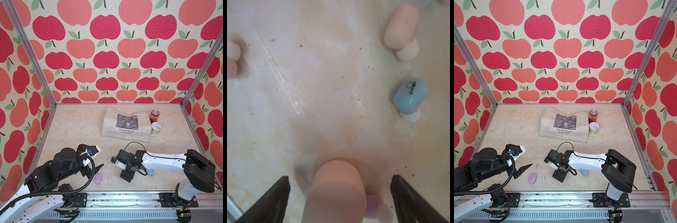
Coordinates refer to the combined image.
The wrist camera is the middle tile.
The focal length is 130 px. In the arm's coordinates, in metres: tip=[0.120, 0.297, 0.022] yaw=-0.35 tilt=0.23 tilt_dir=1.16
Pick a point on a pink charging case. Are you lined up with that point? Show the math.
Pink charging case: pixel (335, 194)
Spot straight below the gripper: (340, 183)
Offset right in the image: about -0.004 m
Offset up in the image: about 0.004 m
Image right, in the arm's axes = (cos(yaw), sin(yaw)) = (cos(-0.35), sin(-0.35)) = (0.939, -0.343)
Image up, in the arm's axes = (-sin(yaw), cos(yaw)) = (0.343, 0.939)
Move = offset right * image right + offset up * image up = -0.004 * (0.939, -0.343) + 0.004 * (0.343, 0.939) = (-0.002, 0.005) m
New position = tip + move = (0.120, 0.297) + (-0.002, 0.005) = (0.118, 0.302) m
Length of the move = sqrt((-0.002)^2 + 0.005^2) = 0.005 m
Lined up (within 0.02 m)? 0.005 < 0.02, so yes
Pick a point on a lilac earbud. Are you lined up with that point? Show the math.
Lilac earbud: pixel (373, 204)
Spot straight below the gripper: (340, 183)
Offset right in the image: about 0.028 m
Offset up in the image: about -0.023 m
Image right, in the arm's axes = (cos(yaw), sin(yaw)) = (cos(-0.35), sin(-0.35)) = (0.939, -0.343)
Image up, in the arm's axes = (-sin(yaw), cos(yaw)) = (0.343, 0.939)
Move = offset right * image right + offset up * image up = 0.028 * (0.939, -0.343) + (-0.023) * (0.343, 0.939) = (0.018, -0.031) m
New position = tip + move = (0.120, 0.297) + (0.018, -0.031) = (0.138, 0.266) m
Length of the move = sqrt(0.018^2 + (-0.031)^2) = 0.036 m
Lined up (within 0.02 m)? 0.036 >= 0.02, so no
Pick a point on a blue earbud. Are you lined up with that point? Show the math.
Blue earbud: pixel (411, 97)
Spot straight below the gripper: (340, 183)
Offset right in the image: about 0.042 m
Offset up in the image: about 0.061 m
Image right, in the arm's axes = (cos(yaw), sin(yaw)) = (cos(-0.35), sin(-0.35)) = (0.939, -0.343)
Image up, in the arm's axes = (-sin(yaw), cos(yaw)) = (0.343, 0.939)
Move = offset right * image right + offset up * image up = 0.042 * (0.939, -0.343) + 0.061 * (0.343, 0.939) = (0.060, 0.043) m
New position = tip + move = (0.120, 0.297) + (0.060, 0.043) = (0.180, 0.340) m
Length of the move = sqrt(0.060^2 + 0.043^2) = 0.074 m
Lined up (within 0.02 m)? 0.074 >= 0.02, so no
